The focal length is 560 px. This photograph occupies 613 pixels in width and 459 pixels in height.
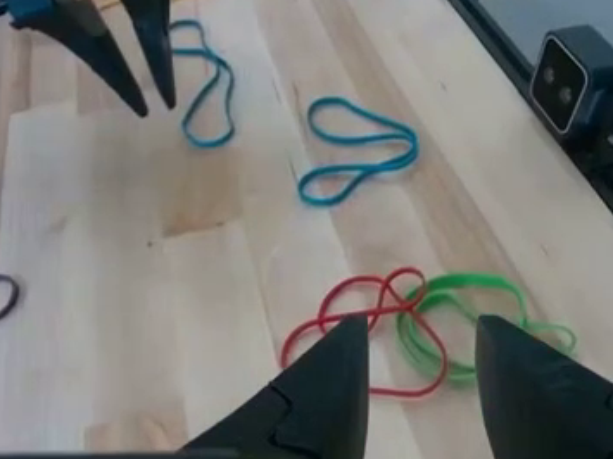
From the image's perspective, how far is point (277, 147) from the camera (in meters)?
0.341

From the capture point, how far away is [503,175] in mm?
303

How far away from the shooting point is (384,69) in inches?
14.68

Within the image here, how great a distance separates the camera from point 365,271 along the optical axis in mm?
278

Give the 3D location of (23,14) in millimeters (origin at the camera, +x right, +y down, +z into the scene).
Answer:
(-139, -106, 295)

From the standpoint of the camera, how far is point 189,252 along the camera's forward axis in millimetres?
302

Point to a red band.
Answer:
(341, 309)

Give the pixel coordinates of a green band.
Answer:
[491,282]

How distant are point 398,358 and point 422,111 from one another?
0.542 ft

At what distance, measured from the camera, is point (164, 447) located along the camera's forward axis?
0.240 meters

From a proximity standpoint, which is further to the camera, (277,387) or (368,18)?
(368,18)

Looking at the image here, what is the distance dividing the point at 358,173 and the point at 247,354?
121 mm

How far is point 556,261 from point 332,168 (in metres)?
0.133

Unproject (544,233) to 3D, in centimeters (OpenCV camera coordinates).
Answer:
(12.2, 0.2, 27.5)

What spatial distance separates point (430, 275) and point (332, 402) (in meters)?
0.211

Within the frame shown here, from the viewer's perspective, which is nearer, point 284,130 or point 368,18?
point 284,130

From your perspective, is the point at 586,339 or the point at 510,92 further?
the point at 510,92

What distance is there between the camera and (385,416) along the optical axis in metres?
0.232

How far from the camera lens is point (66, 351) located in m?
0.276
